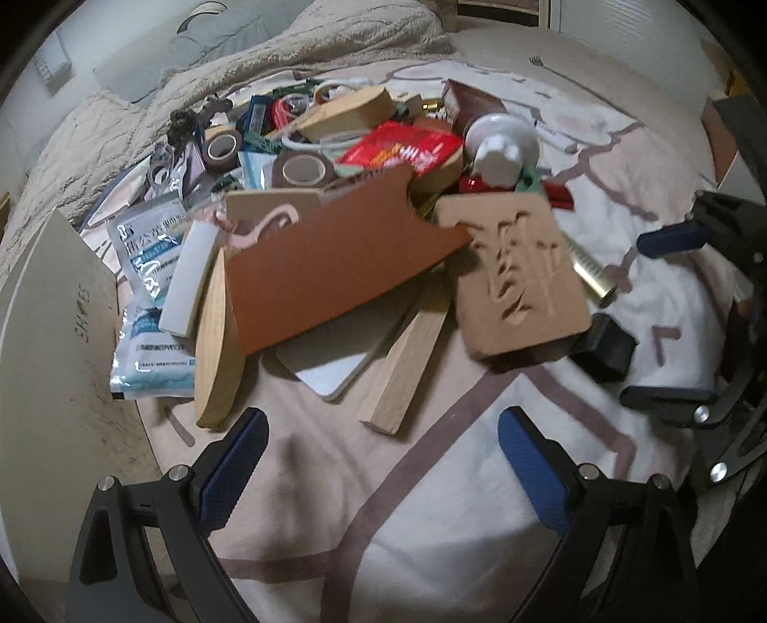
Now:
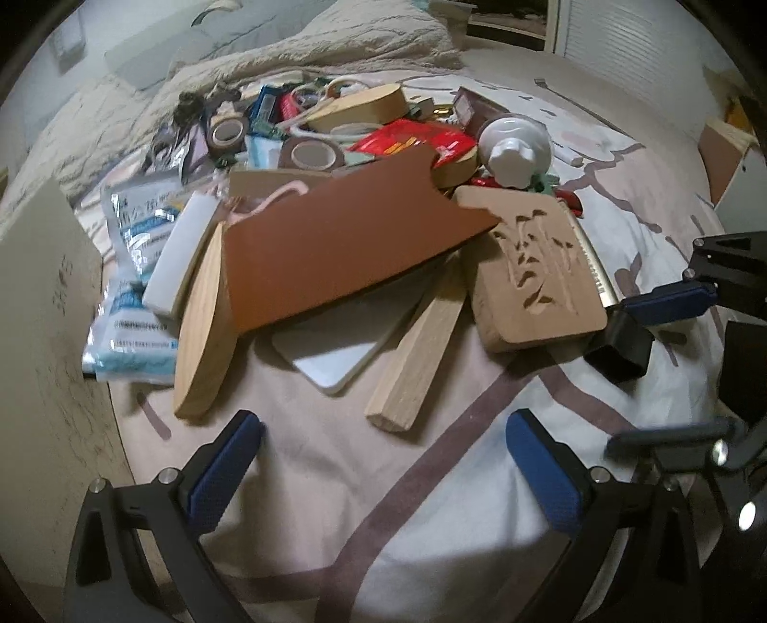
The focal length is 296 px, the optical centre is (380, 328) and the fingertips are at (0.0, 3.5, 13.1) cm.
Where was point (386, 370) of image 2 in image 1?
[376, 380]
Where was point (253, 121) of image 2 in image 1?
[246, 134]
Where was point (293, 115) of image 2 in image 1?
[283, 124]
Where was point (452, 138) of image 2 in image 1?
[436, 141]
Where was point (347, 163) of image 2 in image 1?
[337, 175]
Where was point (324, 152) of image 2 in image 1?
[314, 166]
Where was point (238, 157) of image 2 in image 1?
[234, 174]
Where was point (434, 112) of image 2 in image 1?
[423, 108]
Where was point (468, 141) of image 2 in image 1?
[454, 142]
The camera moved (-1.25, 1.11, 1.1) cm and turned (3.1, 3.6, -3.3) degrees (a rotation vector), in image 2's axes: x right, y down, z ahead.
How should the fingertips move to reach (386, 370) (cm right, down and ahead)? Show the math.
Match in image 1: (376, 380)
Lens distortion: small
Without the rotation = (376, 380) rotated by (-3.1, -3.6, 3.3) degrees = (354, 396)
Parallax in x = 354 − 386 = -32 px
Pixels from centre = 354 − 380 = -26 px
Depth = (focal length × move right − pixels from centre × move ahead) / parallax = (296 × (-1.25) − (-26) × 1.1) / (-32) = (-370 − (-28.6)) / (-32) = -341.4 / (-32) = 10.7 cm
Right of the camera = (x − centre x) × depth / focal length = (386 − 380) × 10.7 / 296 = 0.2 cm
Down from the camera = (y − centre y) × depth / focal length = (370 − 328) × 10.7 / 296 = 1.5 cm
From the fingertips = (right, down, depth) − fingertips = (0.2, 1.5, 10.7) − (0.0, 3.5, 13.1) = (0.2, -2.0, -2.4) cm
Is that point where the fingertips would close? no
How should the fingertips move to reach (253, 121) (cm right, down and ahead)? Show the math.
Match in image 1: (246, 134)
Lens distortion: too large to triangulate
Estimated depth ≈ 18.9 cm
Right of the camera ≈ -10.8 cm
Down from the camera ≈ -17.7 cm
From the fingertips = (right, down, depth) − fingertips = (-10.8, -17.7, 18.9) − (0.0, 3.5, 13.1) = (-10.8, -21.2, 5.8) cm
Is that point where the fingertips would close? no
